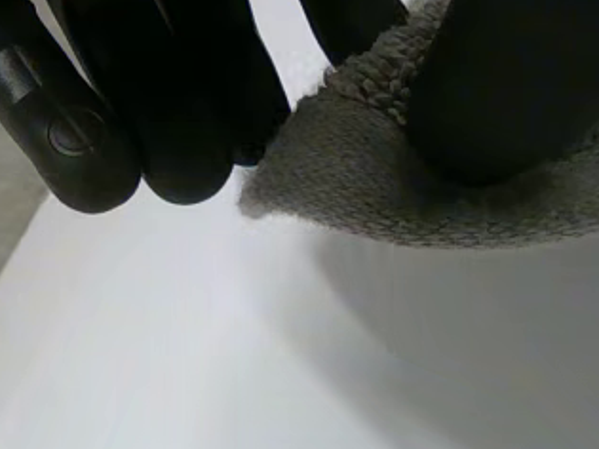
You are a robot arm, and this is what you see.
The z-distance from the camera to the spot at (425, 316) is 25.4 centimeters.
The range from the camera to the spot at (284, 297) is 31.5 centimeters.
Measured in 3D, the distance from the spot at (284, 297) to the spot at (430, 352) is 8.6 centimeters.
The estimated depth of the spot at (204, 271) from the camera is 37.1 centimeters.
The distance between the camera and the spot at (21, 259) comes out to 59.6 centimeters.
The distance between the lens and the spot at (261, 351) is 31.3 centimeters.
